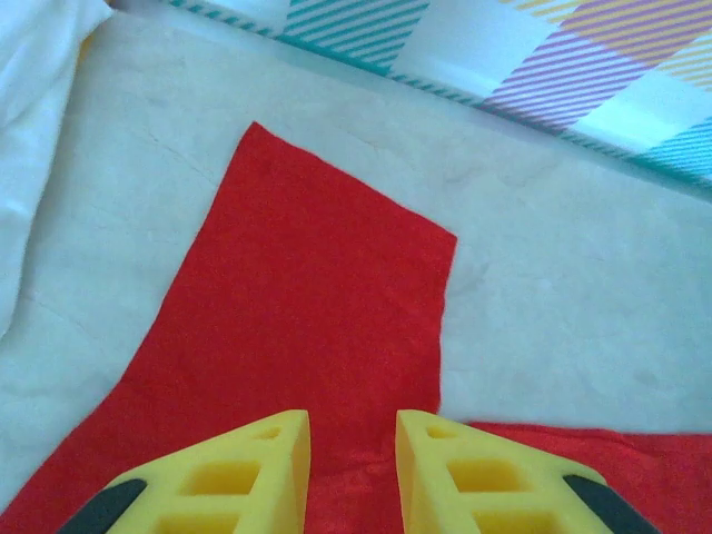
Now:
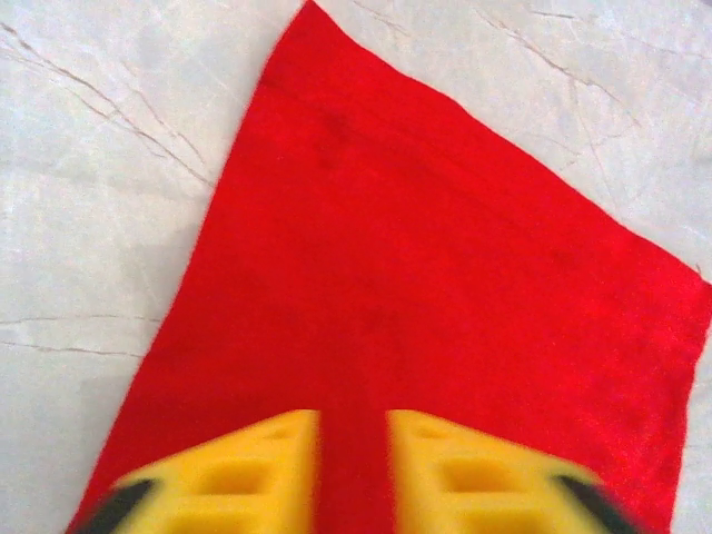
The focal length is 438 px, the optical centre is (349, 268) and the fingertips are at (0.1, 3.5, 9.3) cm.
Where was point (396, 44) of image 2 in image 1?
[292, 135]
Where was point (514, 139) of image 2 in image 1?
[347, 171]
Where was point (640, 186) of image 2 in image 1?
[415, 192]
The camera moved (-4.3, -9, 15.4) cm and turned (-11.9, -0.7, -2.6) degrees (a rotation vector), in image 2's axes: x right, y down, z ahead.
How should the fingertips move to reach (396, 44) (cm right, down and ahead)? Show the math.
Same point in image 1: (292, 135)
Lens distortion: small
Corrected for the turn = (292, 135) rotated by (11.9, 0.7, 2.6) degrees = (301, 25)
Disparity in x = 301 - 396 = -95 px
Pixels from centre = 301 - 349 = -48 px
Depth = (focal length * move right - pixels from centre * move ahead) / disparity = (438 * (-4.3) - (-48) * 15.4) / (-95) = (-1883.4 - (-739.2)) / (-95) = -1144.2 / (-95) = 12.0 cm
Right of the camera = (x - centre x) * depth / focal length = (396 - 349) * 12.0 / 438 = 1.3 cm
Down from the camera = (y - centre y) * depth / focal length = (44 - 268) * 12.0 / 438 = -6.1 cm
From the fingertips = (right, down, depth) - fingertips = (1.3, -6.1, 12.0) - (0.1, 3.5, 9.3) = (1.2, -9.6, 2.7) cm
Between the fingers? no
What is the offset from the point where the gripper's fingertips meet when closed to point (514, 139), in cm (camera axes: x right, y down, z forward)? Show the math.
Same point in image 1: (347, 171)
Lens distortion: small
Corrected for the turn = (347, 171) rotated by (11.9, 0.7, 2.6) degrees = (359, 70)
Disparity in x = 359 - 514 = -155 px
Pixels from centre = 359 - 349 = 10 px
Depth = (focal length * move right - pixels from centre * move ahead) / disparity = (438 * (-4.3) - 10 * 15.4) / (-155) = (-1883.4 - 154) / (-155) = -2037.4 / (-155) = 13.1 cm
Right of the camera = (x - centre x) * depth / focal length = (514 - 349) * 13.1 / 438 = 4.9 cm
Down from the camera = (y - centre y) * depth / focal length = (139 - 268) * 13.1 / 438 = -3.9 cm
From the fingertips = (right, down, depth) - fingertips = (4.9, -3.9, 13.1) - (0.1, 3.5, 9.3) = (4.8, -7.4, 3.8) cm
Between the fingers? no
